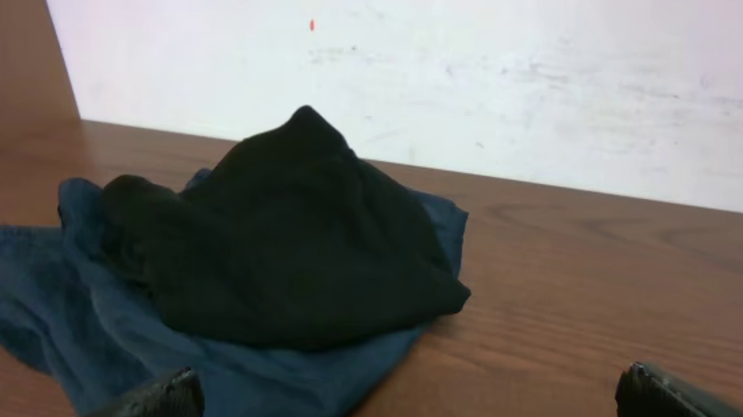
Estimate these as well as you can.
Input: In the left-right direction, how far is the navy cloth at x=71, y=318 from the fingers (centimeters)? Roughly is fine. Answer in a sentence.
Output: I'd say 19 centimetres left.
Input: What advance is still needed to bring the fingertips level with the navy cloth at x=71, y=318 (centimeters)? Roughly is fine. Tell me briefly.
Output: About 13 centimetres, forward only.
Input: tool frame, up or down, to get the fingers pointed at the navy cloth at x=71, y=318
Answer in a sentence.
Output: You'd move down.
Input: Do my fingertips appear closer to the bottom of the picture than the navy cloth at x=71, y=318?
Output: Yes.
